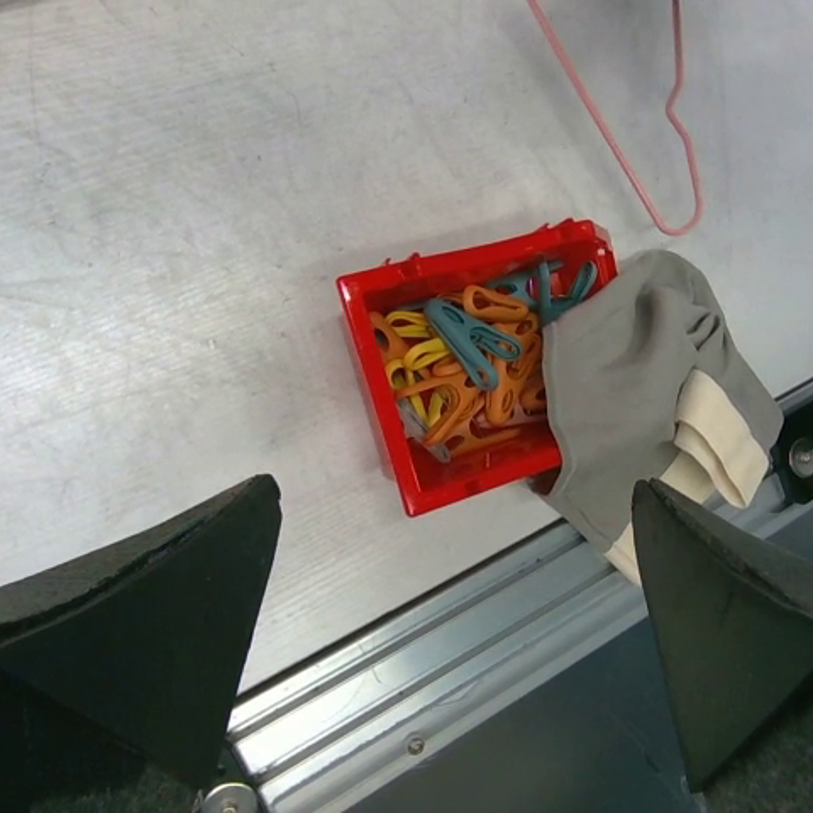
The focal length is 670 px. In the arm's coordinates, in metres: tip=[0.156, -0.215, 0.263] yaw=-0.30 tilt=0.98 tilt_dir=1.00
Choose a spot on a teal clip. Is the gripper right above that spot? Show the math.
Teal clip: at (463, 331)
Where the gripper would land: (317, 459)
Offset right in the picture ≈ 0.066 m
Offset up in the picture ≈ 0.068 m
Picture right, in the arm's axes = (cos(yaw), sin(yaw)) = (cos(-0.30), sin(-0.30)) = (0.955, -0.296)
Picture up, in the arm's axes = (-sin(yaw), cos(yaw)) = (0.296, 0.955)
Move = offset right * picture right + offset up * picture up = 0.066 * (0.955, -0.296) + 0.068 * (0.296, 0.955) = (0.083, 0.045) m
Goal = tip + move = (0.156, -0.215) + (0.083, 0.045) = (0.239, -0.170) m
Length of the move = sqrt(0.083^2 + 0.045^2) = 0.094 m
Lined up (within 0.02 m)? 0.094 >= 0.02, so no
